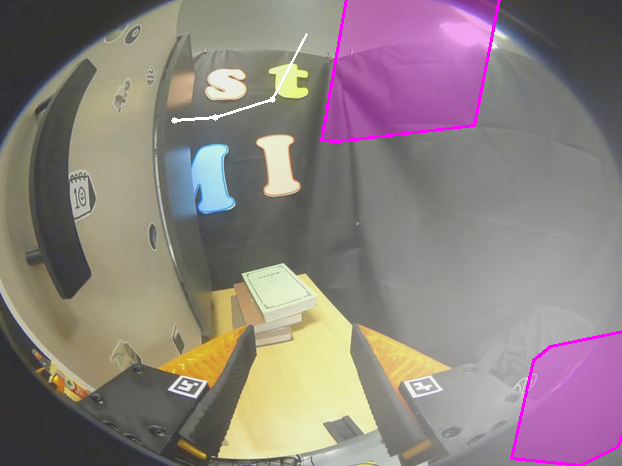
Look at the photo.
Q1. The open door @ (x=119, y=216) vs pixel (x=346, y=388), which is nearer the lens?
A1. the open door @ (x=119, y=216)

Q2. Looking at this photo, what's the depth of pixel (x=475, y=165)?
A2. 20.5 in

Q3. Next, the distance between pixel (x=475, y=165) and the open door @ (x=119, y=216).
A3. 33.3 in

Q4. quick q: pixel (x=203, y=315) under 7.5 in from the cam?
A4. no

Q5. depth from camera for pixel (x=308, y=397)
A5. 13.5 in

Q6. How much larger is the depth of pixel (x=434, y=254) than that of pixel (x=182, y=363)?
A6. 24.1 in

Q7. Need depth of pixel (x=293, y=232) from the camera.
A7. 34.6 in

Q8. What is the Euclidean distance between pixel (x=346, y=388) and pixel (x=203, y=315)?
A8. 14.5 in

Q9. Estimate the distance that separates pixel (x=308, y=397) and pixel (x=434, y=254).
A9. 25.8 in

